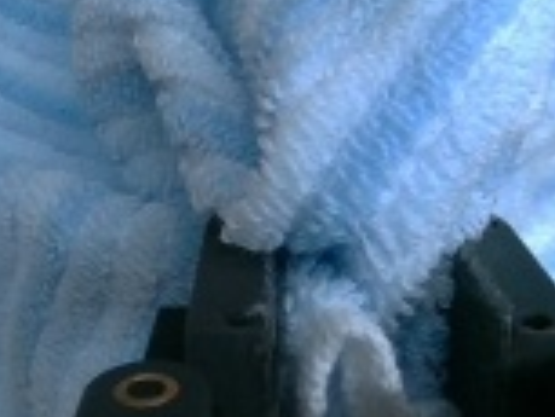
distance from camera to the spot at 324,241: 9 centimeters.
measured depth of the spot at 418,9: 9 centimeters.
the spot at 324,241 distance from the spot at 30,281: 5 centimeters.
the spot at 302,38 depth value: 9 centimeters.
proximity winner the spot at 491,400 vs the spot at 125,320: The spot at 491,400.
